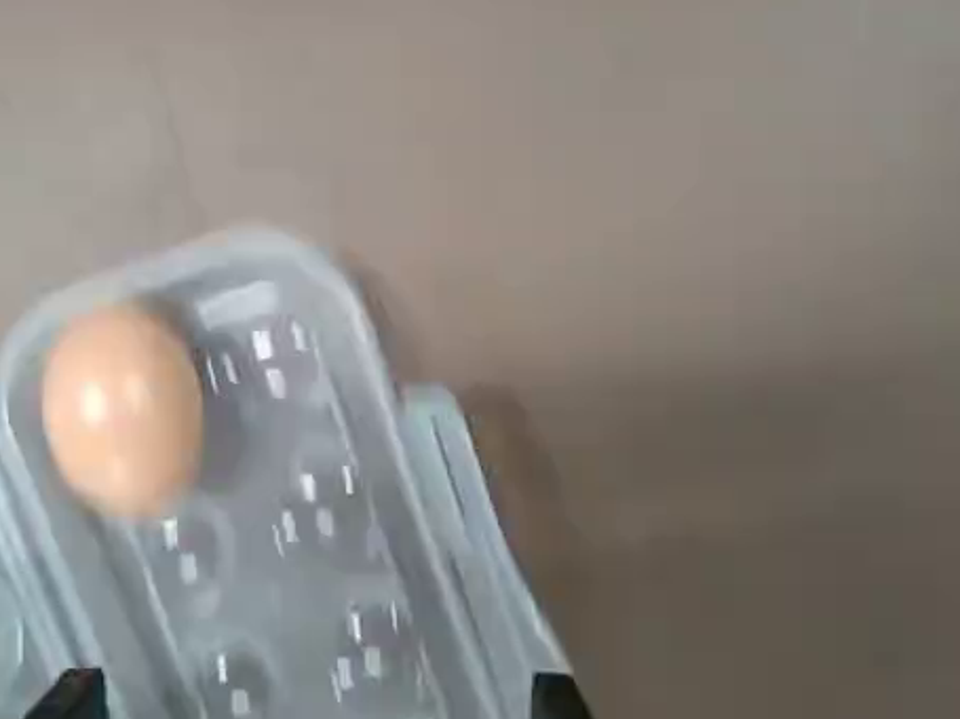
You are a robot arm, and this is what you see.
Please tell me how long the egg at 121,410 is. Somewhere around 6.1 cm.
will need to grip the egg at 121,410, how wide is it Close to 4.3 cm.
